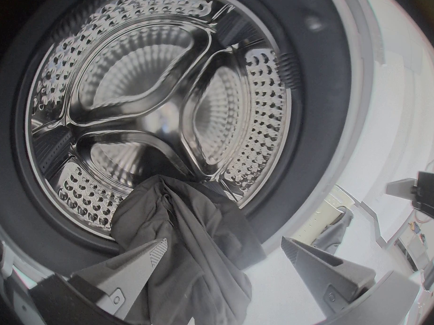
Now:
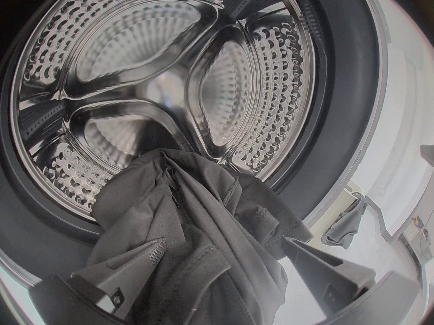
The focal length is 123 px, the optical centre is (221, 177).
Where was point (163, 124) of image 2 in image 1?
[160, 149]
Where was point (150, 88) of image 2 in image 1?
[149, 118]
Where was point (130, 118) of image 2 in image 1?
[131, 144]
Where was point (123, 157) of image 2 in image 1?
[125, 174]
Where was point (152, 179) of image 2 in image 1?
[153, 204]
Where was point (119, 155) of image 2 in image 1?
[122, 172]
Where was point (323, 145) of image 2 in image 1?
[289, 185]
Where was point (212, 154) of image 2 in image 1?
[206, 171]
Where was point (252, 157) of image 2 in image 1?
[241, 176]
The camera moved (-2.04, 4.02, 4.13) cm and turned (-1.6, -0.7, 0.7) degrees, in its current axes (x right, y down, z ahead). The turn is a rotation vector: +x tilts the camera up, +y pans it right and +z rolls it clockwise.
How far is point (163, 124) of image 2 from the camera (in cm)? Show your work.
In image 1: (160, 149)
Lens distortion: too large to triangulate
Depth ≈ 24.3 cm
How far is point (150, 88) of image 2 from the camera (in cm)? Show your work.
In image 1: (149, 118)
Lens distortion: too large to triangulate
Depth ≈ 18.2 cm
